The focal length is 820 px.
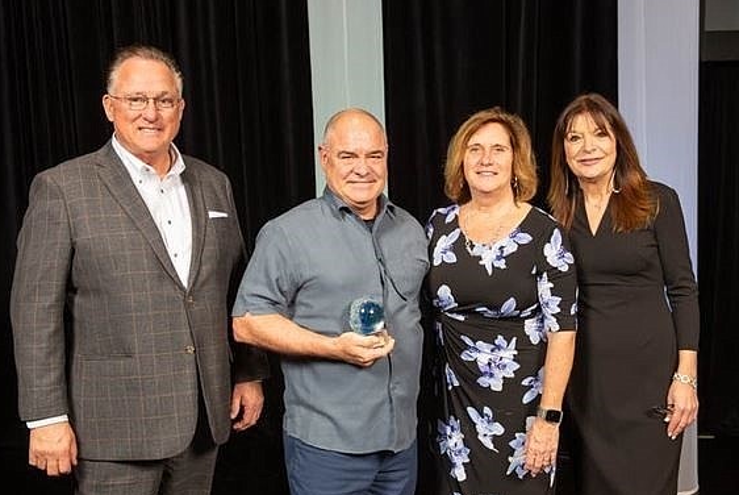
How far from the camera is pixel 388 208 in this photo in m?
1.84

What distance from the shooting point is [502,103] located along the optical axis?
343 centimetres

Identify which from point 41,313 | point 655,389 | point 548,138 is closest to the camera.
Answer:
point 41,313

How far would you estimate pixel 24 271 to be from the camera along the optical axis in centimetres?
167

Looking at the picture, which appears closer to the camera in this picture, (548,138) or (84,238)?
(84,238)

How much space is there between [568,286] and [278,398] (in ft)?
6.67

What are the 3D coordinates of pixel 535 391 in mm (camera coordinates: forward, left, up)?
(1845, -376, -326)

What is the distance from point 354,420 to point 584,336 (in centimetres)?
65

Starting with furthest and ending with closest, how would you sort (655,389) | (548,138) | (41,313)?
(548,138) > (655,389) > (41,313)

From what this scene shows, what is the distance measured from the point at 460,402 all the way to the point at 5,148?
106 inches

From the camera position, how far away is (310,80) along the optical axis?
3.43 metres

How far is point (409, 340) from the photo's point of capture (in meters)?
1.77

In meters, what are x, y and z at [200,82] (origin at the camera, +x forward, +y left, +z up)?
(3.50, 0.72, 0.71)

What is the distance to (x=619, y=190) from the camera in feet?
6.64

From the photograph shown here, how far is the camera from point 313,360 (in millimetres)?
1721

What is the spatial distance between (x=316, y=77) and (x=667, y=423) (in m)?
1.89

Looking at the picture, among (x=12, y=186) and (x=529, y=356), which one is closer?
(x=529, y=356)

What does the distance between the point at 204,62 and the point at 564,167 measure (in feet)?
6.34

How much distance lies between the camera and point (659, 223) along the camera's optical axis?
199 centimetres

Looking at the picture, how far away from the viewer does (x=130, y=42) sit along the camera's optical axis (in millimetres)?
3510

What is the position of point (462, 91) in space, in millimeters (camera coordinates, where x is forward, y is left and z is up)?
(3415, -387, 650)

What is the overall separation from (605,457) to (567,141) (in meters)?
0.80
